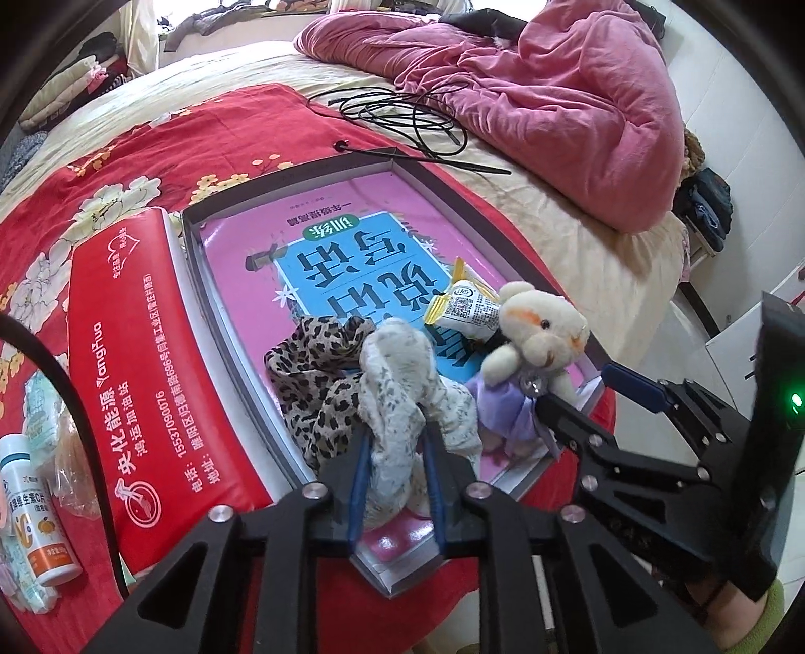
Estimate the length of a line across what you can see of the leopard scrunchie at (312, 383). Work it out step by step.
Real size ≈ 7.4 cm
Opposite edges: (301, 451), (323, 316)
Size in pixels = √((323 − 301)² + (451 − 316)²) = 137 px
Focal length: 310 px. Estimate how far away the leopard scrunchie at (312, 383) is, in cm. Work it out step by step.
Depth = focal length × real size ÷ size in pixels = 310 × 7.4 ÷ 137 = 16.7 cm
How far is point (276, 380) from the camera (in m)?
0.164
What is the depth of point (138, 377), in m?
0.085
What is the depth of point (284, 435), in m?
0.164
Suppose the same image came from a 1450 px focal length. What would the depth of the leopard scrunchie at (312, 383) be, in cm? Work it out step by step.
Depth = focal length × real size ÷ size in pixels = 1450 × 7.4 ÷ 137 = 78.3 cm
